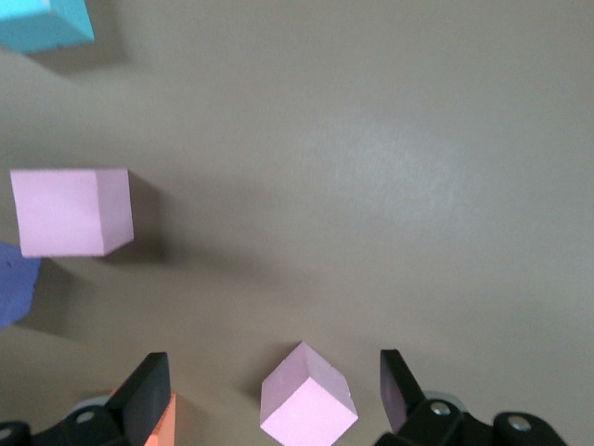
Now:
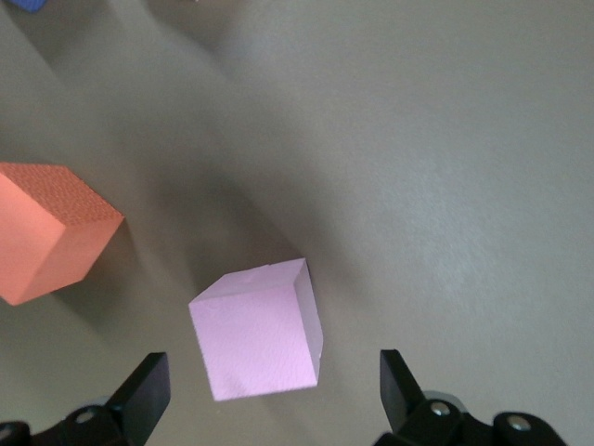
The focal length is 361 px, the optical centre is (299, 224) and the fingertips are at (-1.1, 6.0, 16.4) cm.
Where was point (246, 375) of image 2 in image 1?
[318, 439]
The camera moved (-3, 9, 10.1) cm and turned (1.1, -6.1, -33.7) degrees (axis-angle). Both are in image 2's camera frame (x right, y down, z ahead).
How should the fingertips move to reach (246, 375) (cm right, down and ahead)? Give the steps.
In image 1: (318, 439)
Lens distortion: small
With the camera's turn undone = (318, 439) rotated by (-1.1, 6.1, 33.7) degrees = (229, 432)
Disparity in y = 432 - 375 = 57 px
Pixels from centre = 432 - 224 = 208 px
Depth = (focal length · move down - pixels from centre · move ahead) / disparity = (361 · 9 - 208 · 10.1) / 57 = (3249 - 2100.8) / 57 = 1148.2 / 57 = 20.1 cm
Right of the camera = (x - centre x) · depth / focal length = (246 - 299) · 20.1 / 361 = -3.0 cm
Down from the camera = (y - centre y) · depth / focal length = (375 - 224) · 20.1 / 361 = 8.4 cm
From the fingertips = (right, down, depth) - fingertips = (-3.0, 8.4, 20.1) - (-1.1, 6.0, 16.4) = (-1.9, 2.4, 3.7) cm
Is that point where the fingertips would close? no
